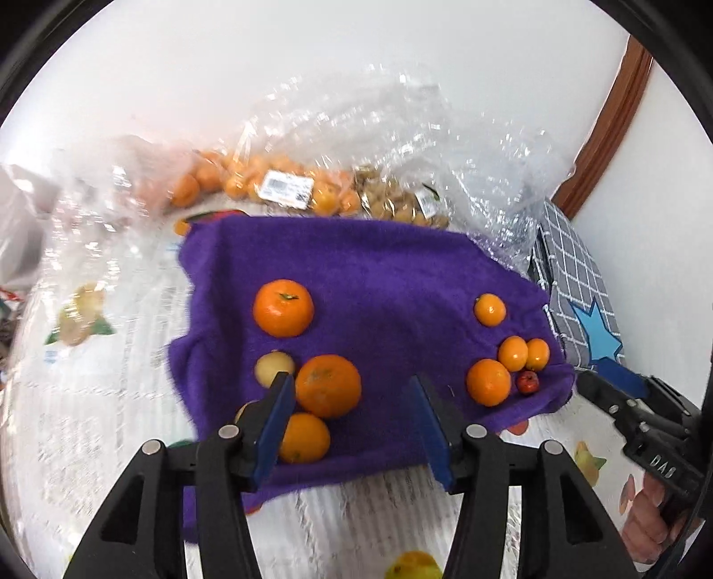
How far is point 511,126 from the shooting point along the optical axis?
193 mm

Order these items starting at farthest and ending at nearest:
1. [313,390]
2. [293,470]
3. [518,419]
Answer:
[518,419] → [313,390] → [293,470]

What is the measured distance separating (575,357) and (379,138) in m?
0.38

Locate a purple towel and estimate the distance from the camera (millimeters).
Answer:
(379,276), 266 millimeters

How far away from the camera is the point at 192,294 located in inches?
6.91

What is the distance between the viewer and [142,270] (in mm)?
201

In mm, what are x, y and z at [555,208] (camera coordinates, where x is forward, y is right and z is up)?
(383, 379, 187)

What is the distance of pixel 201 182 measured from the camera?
27.1 centimetres

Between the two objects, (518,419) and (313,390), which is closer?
(313,390)

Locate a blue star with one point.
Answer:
(599, 335)

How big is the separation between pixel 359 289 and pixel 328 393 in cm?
11.6

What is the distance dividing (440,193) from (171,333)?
0.32 m

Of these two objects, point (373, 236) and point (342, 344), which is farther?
point (373, 236)

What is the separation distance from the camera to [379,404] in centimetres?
18.9

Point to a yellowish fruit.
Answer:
(273, 367)

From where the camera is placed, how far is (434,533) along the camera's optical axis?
0.461 ft

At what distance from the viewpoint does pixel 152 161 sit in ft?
0.66

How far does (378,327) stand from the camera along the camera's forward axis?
9.03 inches

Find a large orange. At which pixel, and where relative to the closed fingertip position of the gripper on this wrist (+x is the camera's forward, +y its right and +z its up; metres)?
(328, 385), offset (0.029, -0.014, -0.011)

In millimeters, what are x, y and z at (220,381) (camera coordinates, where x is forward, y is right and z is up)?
(150, -80, -45)

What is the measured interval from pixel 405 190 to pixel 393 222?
0.07m
